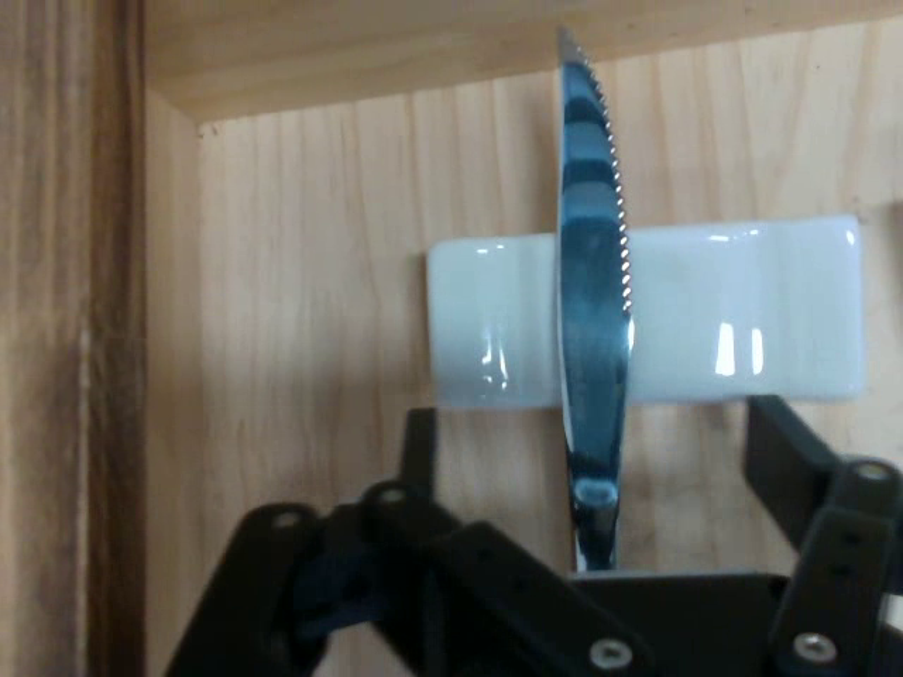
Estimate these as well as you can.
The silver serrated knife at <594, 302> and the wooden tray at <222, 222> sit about 4.6 inches from each other.
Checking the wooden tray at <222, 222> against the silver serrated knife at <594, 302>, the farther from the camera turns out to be the wooden tray.
